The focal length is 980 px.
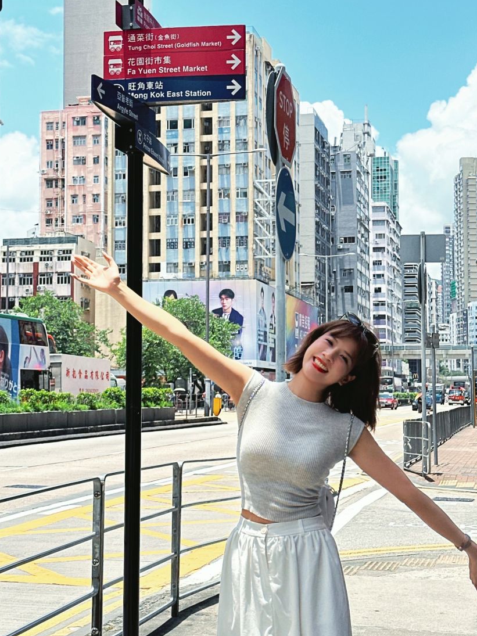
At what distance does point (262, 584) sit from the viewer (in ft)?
9.72

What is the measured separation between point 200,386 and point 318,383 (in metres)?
74.2

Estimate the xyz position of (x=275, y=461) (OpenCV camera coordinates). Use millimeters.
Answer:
(112, 438, 2997)

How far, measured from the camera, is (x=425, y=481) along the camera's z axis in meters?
16.3

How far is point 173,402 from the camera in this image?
180ft

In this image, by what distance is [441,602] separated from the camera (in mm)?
6929

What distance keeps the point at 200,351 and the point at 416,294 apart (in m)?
14.2

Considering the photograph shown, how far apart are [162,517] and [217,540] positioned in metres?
1.58

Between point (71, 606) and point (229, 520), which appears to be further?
point (229, 520)

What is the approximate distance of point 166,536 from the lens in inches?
290

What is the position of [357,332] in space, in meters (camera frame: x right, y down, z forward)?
(0.38, 0.05, 3.10)

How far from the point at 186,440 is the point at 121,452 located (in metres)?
5.81

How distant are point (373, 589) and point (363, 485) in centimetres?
918

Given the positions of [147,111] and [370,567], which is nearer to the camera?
[147,111]

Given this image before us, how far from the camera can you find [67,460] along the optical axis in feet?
69.5

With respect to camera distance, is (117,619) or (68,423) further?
(68,423)

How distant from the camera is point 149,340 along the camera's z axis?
67.3 metres

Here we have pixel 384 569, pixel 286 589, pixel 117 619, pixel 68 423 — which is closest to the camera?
pixel 286 589

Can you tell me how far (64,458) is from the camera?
21.8m

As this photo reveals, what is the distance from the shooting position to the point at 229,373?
3.14 m

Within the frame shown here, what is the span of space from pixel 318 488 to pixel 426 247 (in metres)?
13.7

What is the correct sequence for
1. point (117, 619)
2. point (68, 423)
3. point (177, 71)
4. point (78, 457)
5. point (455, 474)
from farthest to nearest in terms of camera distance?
point (68, 423) → point (78, 457) → point (455, 474) → point (117, 619) → point (177, 71)

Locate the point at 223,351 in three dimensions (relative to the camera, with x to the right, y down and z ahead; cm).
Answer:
(-114, 250, 7382)
